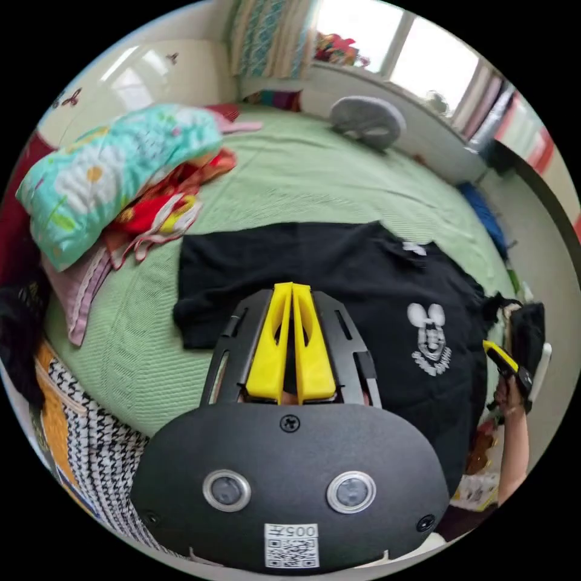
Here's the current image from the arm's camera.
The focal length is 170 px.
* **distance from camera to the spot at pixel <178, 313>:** 9.5 inches
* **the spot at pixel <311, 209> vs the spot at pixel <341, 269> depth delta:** 2.8 inches
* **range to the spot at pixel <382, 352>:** 11.0 inches
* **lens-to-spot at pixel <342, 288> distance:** 11.8 inches
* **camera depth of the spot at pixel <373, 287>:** 12.5 inches
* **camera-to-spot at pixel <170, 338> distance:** 9.2 inches
